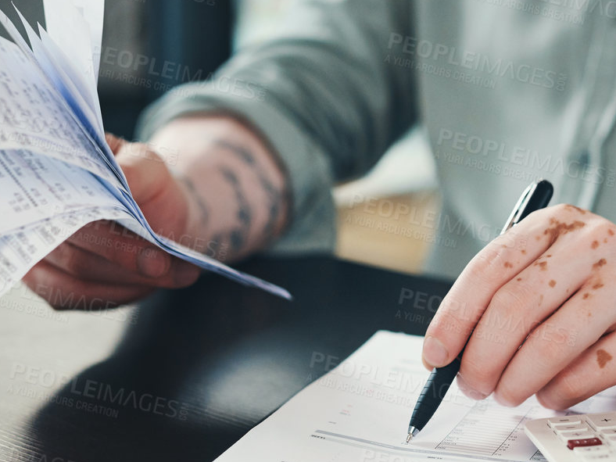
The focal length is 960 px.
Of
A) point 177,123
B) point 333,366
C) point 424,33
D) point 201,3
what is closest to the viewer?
point 333,366

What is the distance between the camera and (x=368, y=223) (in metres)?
2.83

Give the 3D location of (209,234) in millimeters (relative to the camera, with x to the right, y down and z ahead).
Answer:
(-84, 4, 856)

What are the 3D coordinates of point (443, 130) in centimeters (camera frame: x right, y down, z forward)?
(17, -12, 116)

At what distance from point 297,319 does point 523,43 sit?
1.71ft

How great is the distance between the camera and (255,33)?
3.05 meters

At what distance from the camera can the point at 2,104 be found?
557mm

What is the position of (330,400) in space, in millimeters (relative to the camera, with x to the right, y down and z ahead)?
(14, 106, 599)

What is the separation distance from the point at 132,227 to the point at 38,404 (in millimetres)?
123

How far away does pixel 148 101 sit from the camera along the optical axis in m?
2.88

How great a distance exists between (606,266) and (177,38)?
2.51 meters

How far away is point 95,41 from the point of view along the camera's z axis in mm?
597

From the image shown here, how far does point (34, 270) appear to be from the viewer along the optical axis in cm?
74

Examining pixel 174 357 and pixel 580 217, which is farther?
pixel 174 357

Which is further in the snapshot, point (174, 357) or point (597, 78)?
point (597, 78)

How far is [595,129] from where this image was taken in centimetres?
104

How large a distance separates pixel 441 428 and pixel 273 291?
272 mm

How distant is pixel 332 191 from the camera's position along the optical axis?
1047 mm

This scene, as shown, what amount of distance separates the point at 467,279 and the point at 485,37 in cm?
65

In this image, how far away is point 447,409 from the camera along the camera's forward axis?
588 mm

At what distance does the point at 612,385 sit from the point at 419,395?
0.38 feet

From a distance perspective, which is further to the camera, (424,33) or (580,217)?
(424,33)

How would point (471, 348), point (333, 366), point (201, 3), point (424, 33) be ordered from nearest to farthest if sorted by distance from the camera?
point (471, 348) → point (333, 366) → point (424, 33) → point (201, 3)
